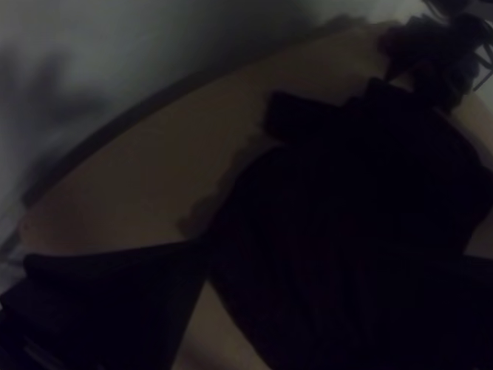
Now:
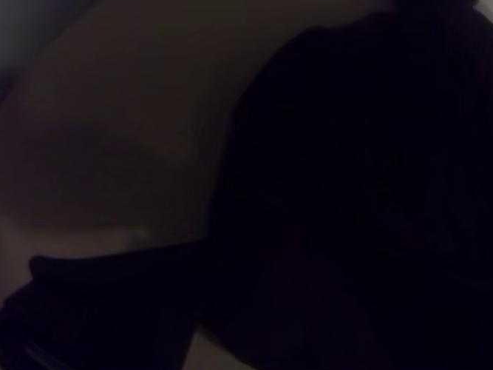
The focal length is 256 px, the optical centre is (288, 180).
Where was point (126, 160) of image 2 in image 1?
[189, 185]
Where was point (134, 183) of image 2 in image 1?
[191, 195]
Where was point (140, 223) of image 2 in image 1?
[189, 211]
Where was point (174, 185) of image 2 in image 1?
[206, 200]
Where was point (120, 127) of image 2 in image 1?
[189, 171]
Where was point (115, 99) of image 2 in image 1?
[189, 158]
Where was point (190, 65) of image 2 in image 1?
[225, 151]
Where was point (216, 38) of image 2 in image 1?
[240, 139]
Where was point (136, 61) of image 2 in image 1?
[201, 142]
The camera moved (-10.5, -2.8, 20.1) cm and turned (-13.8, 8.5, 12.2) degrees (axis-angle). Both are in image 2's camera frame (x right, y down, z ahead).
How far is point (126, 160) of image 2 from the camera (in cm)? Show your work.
In image 1: (189, 185)
Lens distortion: too large to triangulate
Depth ≈ 13.5 cm
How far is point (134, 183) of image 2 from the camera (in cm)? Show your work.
In image 1: (191, 195)
Lens distortion: too large to triangulate
Depth ≈ 13.4 cm
